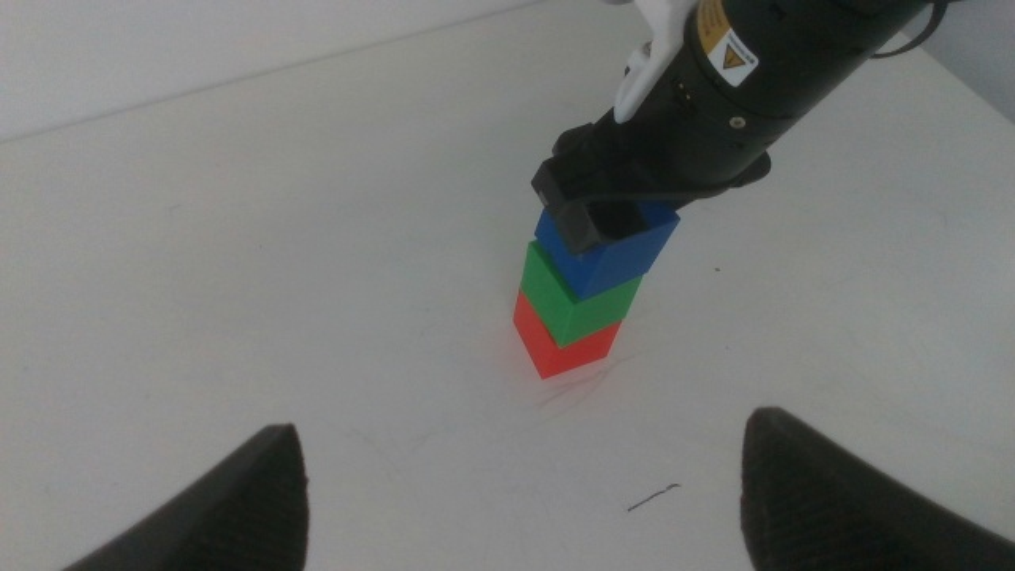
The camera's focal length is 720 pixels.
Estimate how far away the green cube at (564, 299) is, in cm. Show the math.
Physical span ≈ 6.4 cm
Endpoints: (522, 285), (621, 318)
Apparent span = sqrt((621 - 522)^2 + (318 - 285)^2) = 104 px
Depth = focal length * physical span / apparent span = 720 * 6.4 / 104 = 44.3 cm
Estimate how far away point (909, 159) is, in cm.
62.8
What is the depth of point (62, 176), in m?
0.567
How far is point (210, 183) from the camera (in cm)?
57.2
